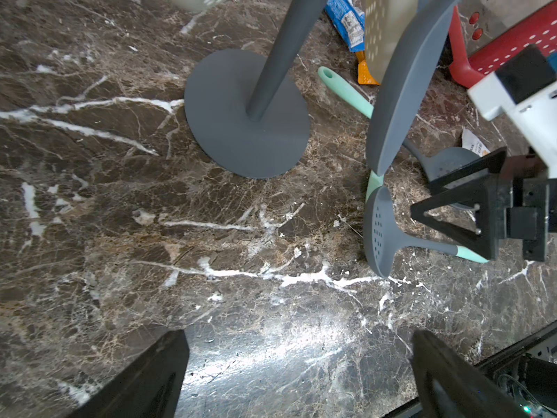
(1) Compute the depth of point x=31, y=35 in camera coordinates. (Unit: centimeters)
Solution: The depth is 20.7 centimeters.
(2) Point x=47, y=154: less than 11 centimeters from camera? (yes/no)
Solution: No
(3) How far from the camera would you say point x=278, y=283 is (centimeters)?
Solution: Roughly 24.9 centimeters from the viewpoint.
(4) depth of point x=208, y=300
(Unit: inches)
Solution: Point x=208, y=300 sits about 8.8 inches away.
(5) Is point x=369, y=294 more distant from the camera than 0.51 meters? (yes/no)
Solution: No
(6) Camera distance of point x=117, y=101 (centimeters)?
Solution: Roughly 22.2 centimeters.
